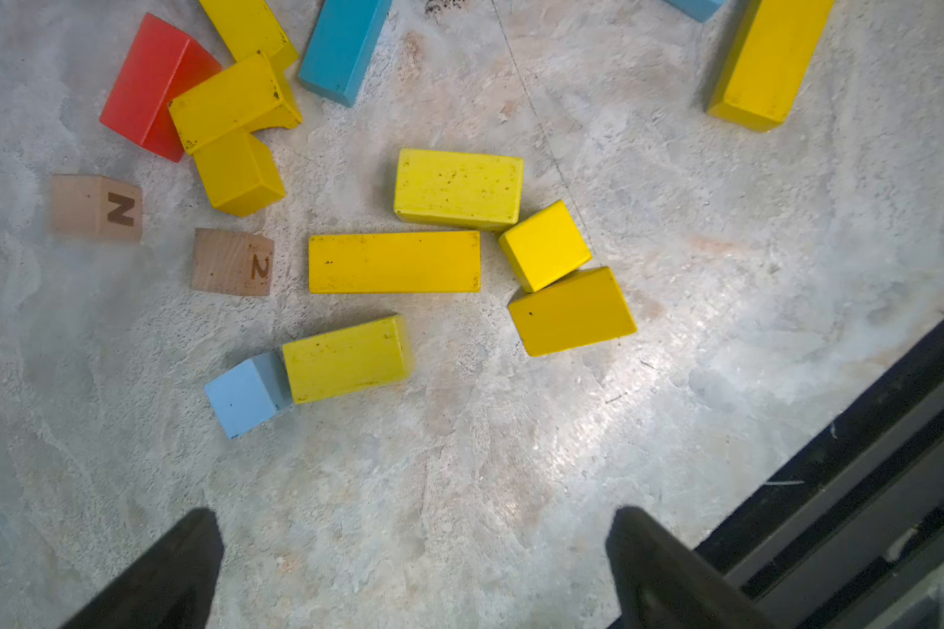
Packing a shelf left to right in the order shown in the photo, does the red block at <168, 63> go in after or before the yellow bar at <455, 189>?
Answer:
Before.
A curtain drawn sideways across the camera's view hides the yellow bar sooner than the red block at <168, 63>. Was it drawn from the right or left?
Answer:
Right.
